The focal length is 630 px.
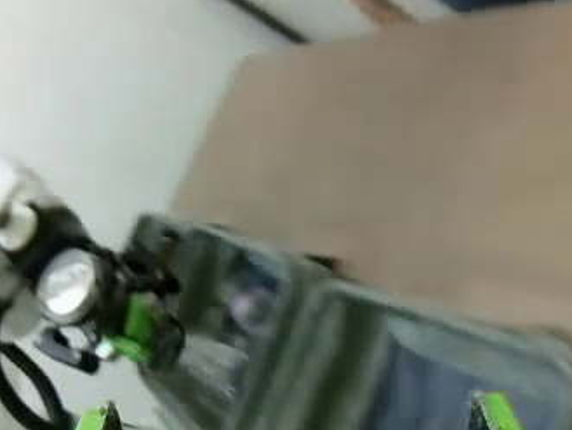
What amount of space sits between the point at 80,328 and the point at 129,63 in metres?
1.265

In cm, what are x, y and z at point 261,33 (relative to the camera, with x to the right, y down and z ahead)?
(-6.9, -51.9, 175.8)

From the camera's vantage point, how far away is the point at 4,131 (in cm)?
146.1

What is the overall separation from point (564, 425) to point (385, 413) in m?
0.239

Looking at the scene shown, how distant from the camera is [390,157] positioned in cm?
72.0

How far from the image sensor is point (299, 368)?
55.9 centimetres

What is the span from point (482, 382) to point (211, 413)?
1.239 ft

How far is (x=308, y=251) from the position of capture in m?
0.777

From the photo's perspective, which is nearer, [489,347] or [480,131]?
[489,347]

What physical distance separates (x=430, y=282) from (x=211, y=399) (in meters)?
0.333

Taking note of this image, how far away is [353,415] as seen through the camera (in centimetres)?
56.9

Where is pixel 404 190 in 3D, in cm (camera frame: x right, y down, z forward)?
(12.8, -2.7, 67.3)

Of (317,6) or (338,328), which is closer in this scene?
(338,328)

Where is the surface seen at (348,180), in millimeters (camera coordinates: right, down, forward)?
(77, -43, 772)

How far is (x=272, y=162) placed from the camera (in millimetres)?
968

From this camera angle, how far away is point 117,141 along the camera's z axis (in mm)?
1601

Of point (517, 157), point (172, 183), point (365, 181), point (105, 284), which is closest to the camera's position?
point (105, 284)

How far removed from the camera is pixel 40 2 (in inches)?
57.89

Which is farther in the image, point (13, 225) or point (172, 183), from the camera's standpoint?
point (172, 183)

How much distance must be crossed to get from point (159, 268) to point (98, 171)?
1165mm

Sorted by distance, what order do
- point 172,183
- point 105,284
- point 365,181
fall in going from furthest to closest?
point 172,183 > point 365,181 > point 105,284

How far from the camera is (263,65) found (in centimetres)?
118.4

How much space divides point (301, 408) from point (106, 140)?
1196 mm
